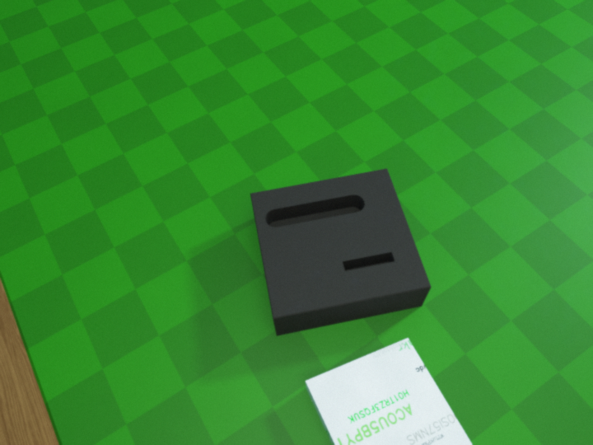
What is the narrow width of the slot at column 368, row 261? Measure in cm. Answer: 0.5 cm.
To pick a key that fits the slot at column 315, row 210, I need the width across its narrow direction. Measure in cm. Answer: 1.1 cm.
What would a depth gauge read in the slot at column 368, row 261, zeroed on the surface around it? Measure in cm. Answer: 1.0 cm.
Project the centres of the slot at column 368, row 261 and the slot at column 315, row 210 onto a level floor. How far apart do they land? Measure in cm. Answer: 3.9 cm.
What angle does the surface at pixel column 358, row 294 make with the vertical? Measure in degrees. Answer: 90 degrees.
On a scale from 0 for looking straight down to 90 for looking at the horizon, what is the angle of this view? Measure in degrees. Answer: 31 degrees.
